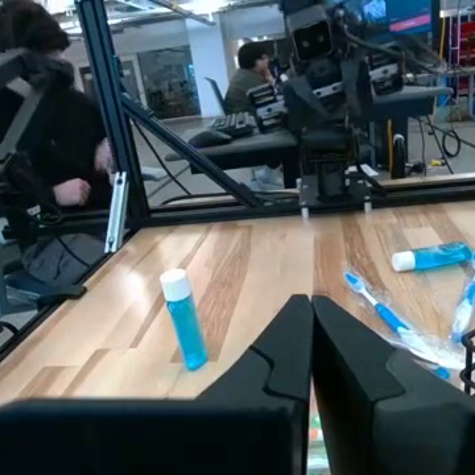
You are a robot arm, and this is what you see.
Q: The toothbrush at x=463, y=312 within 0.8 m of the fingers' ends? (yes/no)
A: Yes.
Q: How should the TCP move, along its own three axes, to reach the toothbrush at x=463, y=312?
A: Right by 0.180 m; down by 0.159 m; forward by 0.274 m.
